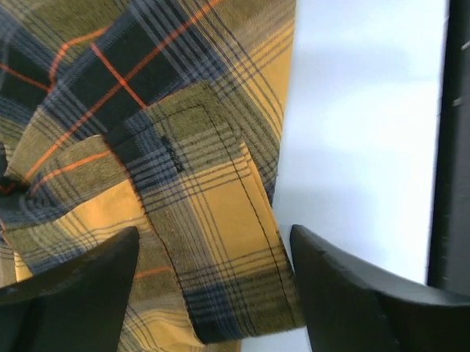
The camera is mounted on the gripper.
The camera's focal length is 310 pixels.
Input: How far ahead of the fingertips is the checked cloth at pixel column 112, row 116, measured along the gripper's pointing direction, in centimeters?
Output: Approximately 4.9 cm
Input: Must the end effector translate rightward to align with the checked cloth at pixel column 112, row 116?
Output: No
